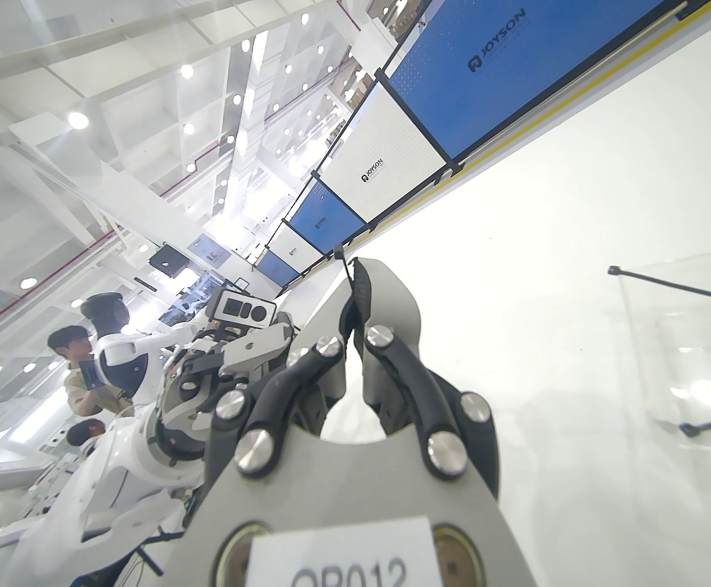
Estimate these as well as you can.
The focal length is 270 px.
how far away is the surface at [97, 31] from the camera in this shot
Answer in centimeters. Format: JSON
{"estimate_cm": 436}
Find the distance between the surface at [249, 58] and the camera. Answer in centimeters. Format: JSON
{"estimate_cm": 624}
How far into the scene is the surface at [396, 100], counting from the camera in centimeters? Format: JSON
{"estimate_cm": 213}
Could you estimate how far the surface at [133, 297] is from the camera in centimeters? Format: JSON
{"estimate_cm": 617}
